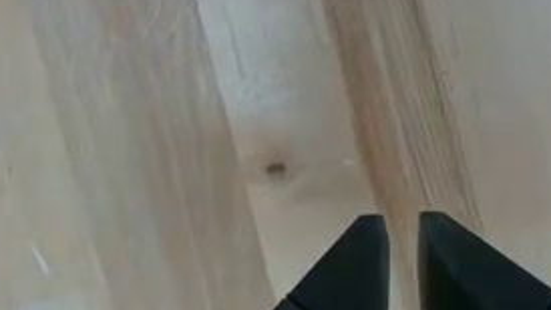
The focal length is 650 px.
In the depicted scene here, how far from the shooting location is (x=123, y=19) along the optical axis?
0.174 m

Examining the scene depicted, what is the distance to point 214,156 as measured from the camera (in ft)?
0.578

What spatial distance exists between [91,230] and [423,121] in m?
0.093

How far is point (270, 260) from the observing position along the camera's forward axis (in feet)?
0.583

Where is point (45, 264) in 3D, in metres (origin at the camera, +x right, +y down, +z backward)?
(-0.062, 0.030, -0.186)

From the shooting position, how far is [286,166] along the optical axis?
0.571 feet

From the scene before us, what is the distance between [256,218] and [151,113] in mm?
39

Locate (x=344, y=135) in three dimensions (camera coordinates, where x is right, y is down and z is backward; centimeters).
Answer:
(1.8, -0.5, -17.1)

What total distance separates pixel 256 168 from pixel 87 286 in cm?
5.7

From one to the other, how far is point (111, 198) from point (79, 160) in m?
0.013

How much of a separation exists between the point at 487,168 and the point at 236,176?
66 millimetres

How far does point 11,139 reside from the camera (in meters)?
0.183

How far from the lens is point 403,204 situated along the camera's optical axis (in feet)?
0.562

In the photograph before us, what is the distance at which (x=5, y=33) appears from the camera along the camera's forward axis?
7.04 inches

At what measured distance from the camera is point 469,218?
0.169 m

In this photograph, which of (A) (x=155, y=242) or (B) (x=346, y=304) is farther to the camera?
(A) (x=155, y=242)

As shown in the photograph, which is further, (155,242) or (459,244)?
(155,242)

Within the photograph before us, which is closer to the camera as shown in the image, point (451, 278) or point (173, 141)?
point (451, 278)

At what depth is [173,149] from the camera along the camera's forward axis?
177 millimetres

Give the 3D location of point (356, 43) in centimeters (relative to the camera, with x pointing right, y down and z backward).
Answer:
(2.1, -2.9, -16.7)

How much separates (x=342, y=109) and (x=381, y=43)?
2.0 cm
